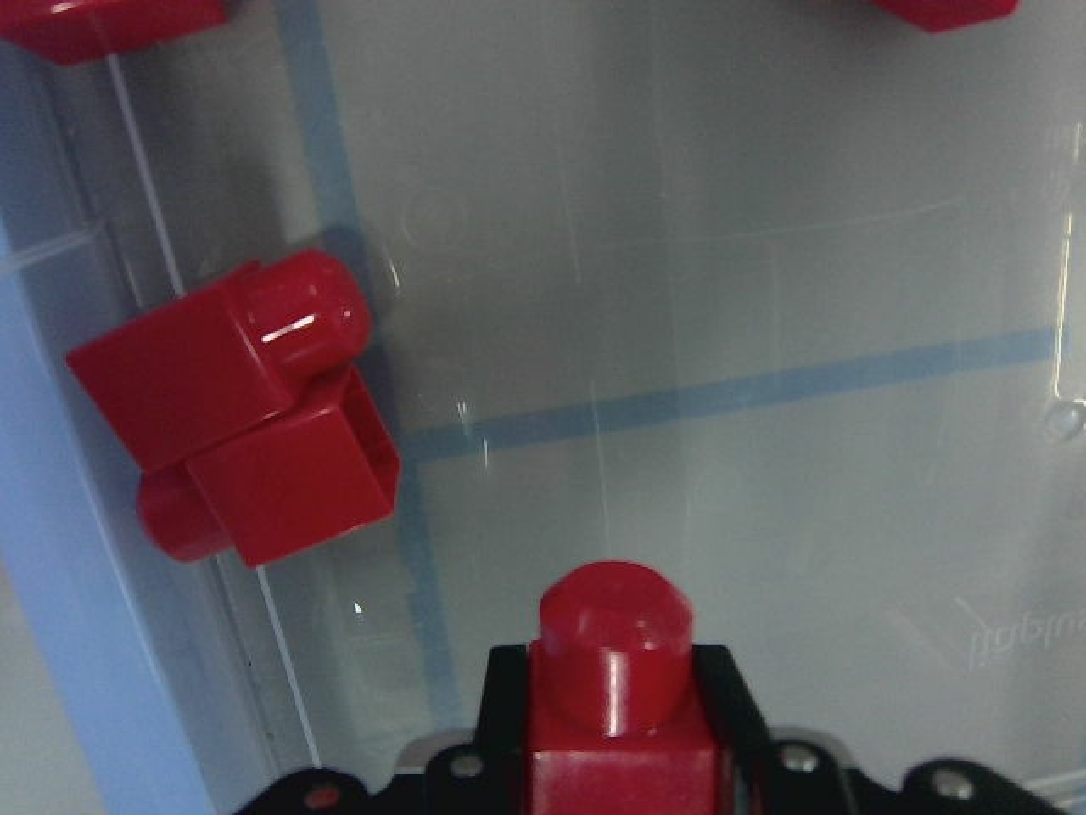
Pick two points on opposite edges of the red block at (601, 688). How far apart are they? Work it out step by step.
True size: about 2.8 cm
Endpoints: (531, 688), (694, 688)
Size in the image = 694 - 531 = 163 px
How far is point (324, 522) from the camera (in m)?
0.183
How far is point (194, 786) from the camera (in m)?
0.210
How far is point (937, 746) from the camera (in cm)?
28.7
